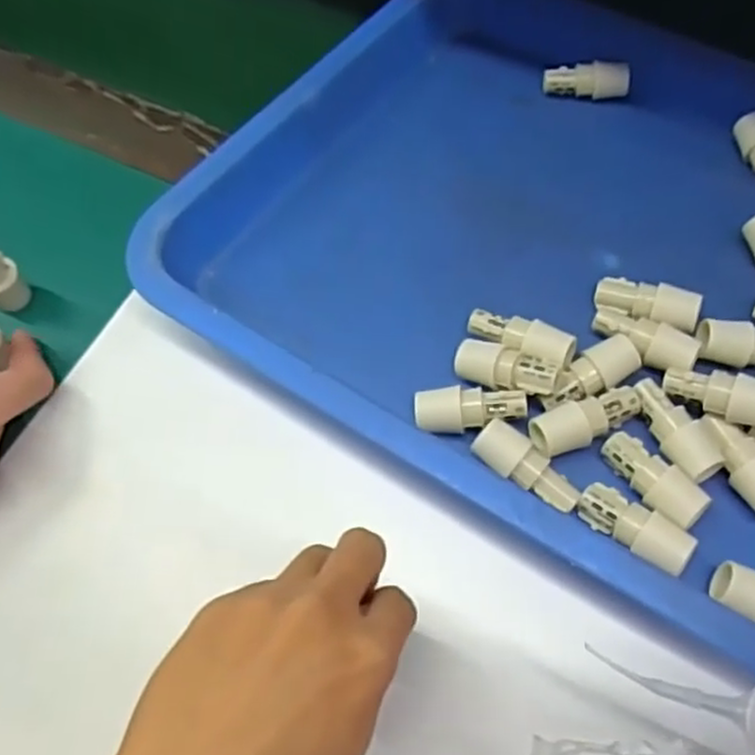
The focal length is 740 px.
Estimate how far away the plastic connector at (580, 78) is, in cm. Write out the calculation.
Edge pixels: (542, 80), (630, 80)
Real size ≈ 5.8 cm
Apparent size = 630 - 542 = 88 px
Depth = focal length · real size / apparent size = 740 · 5.8 / 88 = 48.8 cm
